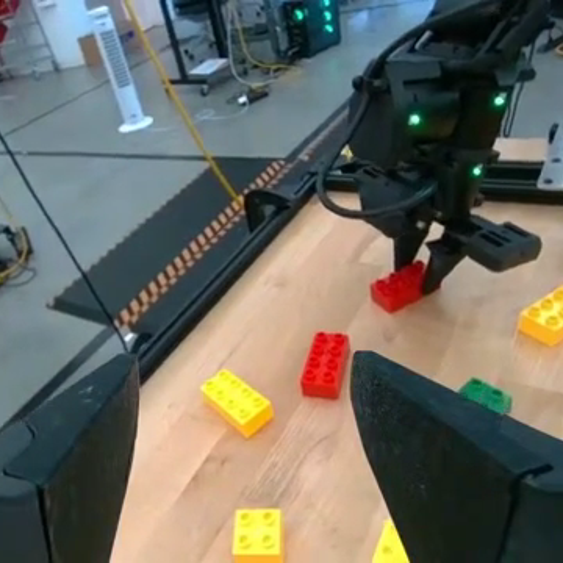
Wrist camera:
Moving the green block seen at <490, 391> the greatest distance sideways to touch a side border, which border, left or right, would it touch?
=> left
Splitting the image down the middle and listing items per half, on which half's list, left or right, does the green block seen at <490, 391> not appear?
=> left
